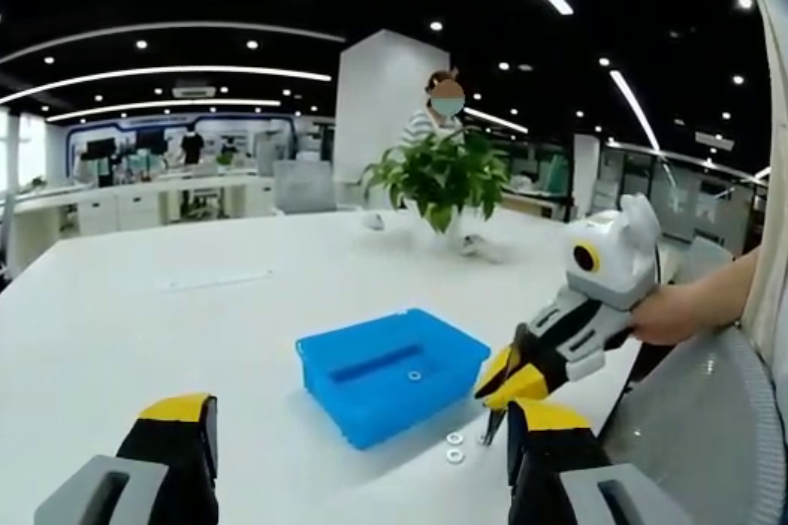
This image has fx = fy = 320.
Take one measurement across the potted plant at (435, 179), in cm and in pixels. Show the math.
Physical size ~ 24.2 cm
Opposite edges: (423, 141), (452, 229)
Apparent size = sqrt((452 - 423)**2 + (229 - 141)**2) = 93 px
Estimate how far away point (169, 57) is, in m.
3.291
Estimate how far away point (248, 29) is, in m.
2.948
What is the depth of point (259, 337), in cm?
39.2
